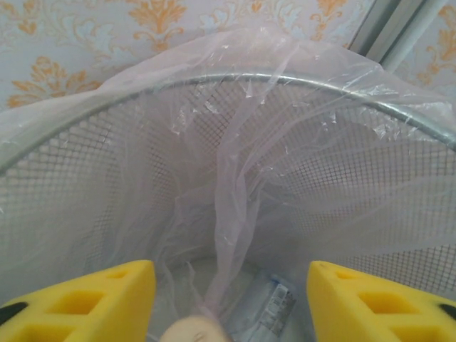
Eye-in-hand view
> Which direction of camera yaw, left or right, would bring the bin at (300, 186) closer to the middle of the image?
right
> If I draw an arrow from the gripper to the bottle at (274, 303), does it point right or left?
right
